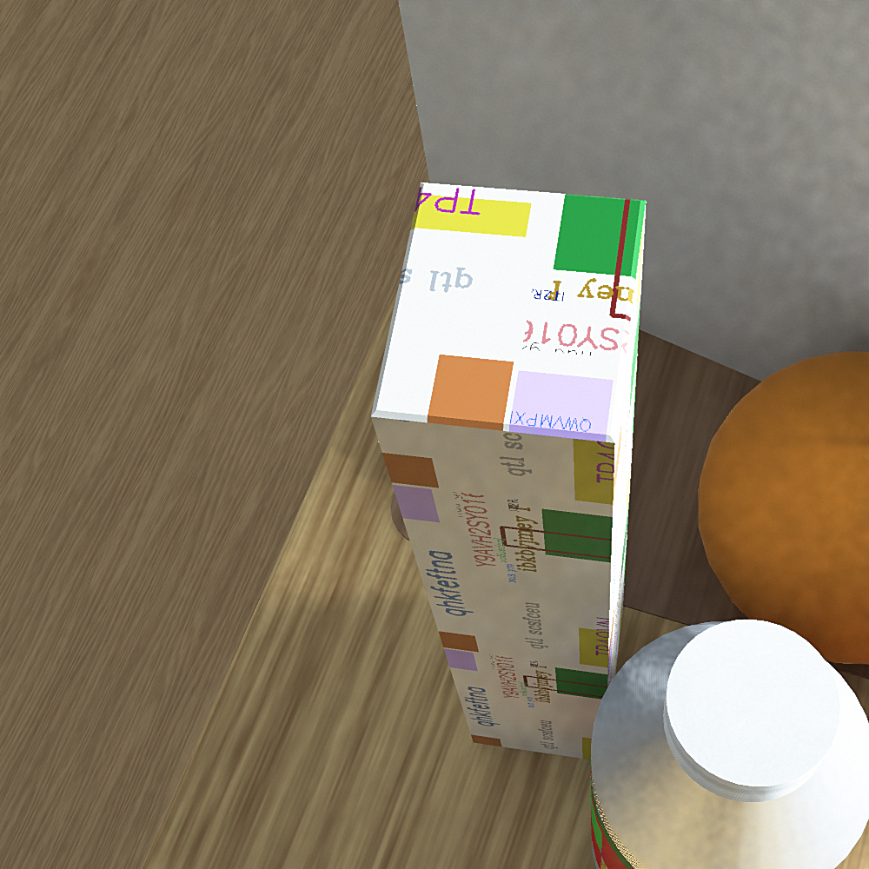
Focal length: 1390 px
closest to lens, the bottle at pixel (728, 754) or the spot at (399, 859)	The bottle at pixel (728, 754)
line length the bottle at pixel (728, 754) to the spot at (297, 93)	118.3 cm
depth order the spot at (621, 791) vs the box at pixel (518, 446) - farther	The spot at (621, 791)
